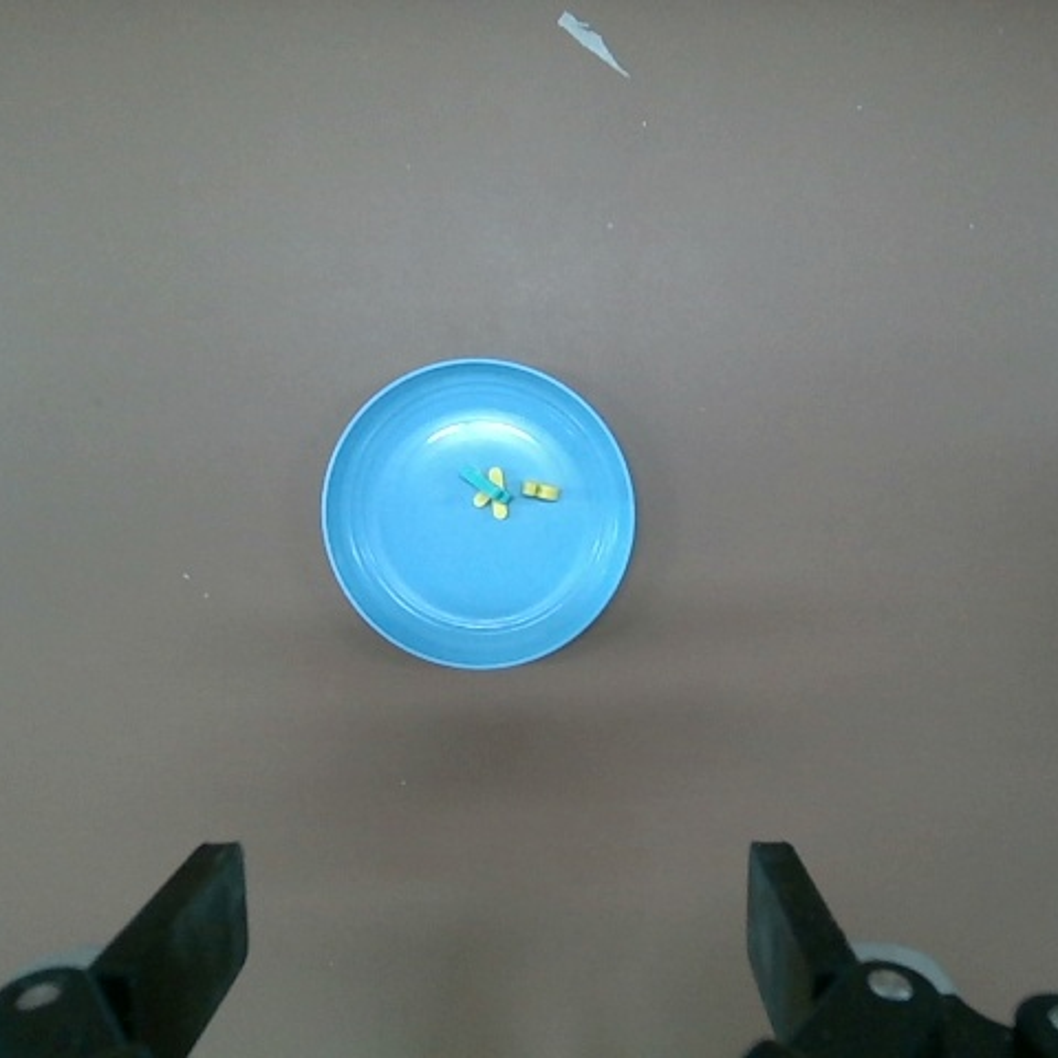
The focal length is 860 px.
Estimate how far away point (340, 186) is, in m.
0.537
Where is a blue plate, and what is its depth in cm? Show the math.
Pixel: (470, 589)
Endpoints: (322, 514), (633, 514)
Apparent size = 633 − 322 = 311 px
Real size ≈ 19.7 cm
Distance from the camera = focal length × real size ÷ apparent size = 860 × 19.7 ÷ 311 = 54.5 cm
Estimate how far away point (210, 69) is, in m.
0.527
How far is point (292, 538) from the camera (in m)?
0.567
